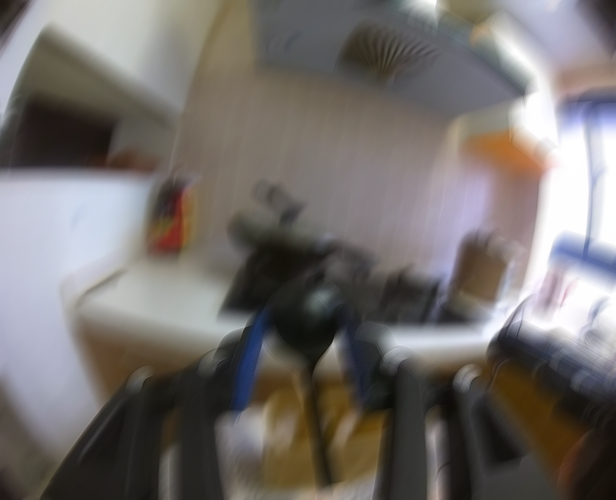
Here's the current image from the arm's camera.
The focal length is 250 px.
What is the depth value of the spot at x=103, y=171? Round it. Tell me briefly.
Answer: 60 cm.
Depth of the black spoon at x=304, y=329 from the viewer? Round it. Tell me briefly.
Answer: Depth: 11 cm.
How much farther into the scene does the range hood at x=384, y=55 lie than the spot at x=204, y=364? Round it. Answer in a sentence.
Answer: The range hood at x=384, y=55 is 52 cm farther back.
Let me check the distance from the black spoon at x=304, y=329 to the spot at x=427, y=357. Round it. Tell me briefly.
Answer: roughly 46 cm
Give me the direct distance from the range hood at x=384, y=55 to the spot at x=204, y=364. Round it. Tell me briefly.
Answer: Approximately 91 cm.
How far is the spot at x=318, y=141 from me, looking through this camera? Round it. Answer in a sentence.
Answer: Its depth is about 90 cm.
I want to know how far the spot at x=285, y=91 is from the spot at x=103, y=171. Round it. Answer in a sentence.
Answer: I'd say 75 cm.
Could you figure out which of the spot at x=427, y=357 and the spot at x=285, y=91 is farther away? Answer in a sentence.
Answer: The spot at x=285, y=91 is deeper.
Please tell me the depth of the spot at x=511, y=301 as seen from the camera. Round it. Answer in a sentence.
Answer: It's about 86 cm away.
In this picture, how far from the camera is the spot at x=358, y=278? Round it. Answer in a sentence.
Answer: I'd say 86 cm.
